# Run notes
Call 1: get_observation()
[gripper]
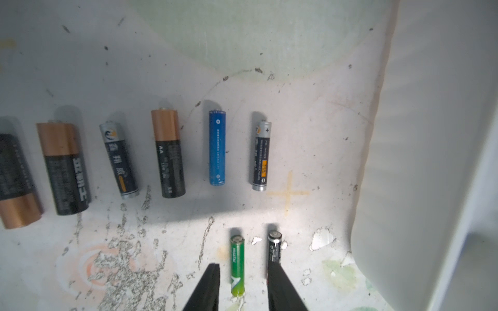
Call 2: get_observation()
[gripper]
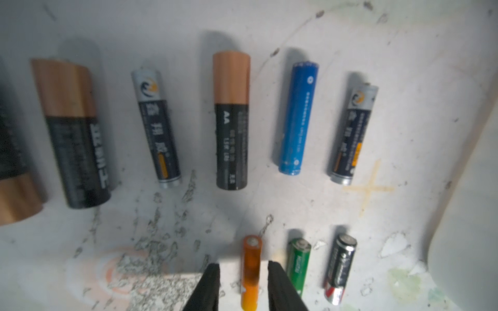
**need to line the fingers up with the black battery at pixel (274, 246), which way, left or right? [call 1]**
right

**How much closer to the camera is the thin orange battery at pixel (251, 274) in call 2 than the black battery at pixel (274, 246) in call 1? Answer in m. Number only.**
0.03

